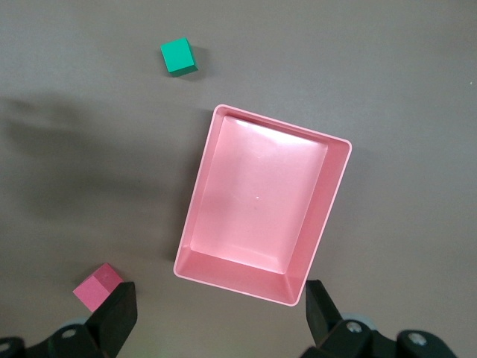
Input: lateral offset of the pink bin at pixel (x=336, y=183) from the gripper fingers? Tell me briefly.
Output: Around 0.181 m to the right.
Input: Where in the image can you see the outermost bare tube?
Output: I can't tell, because I don't see any outermost bare tube.
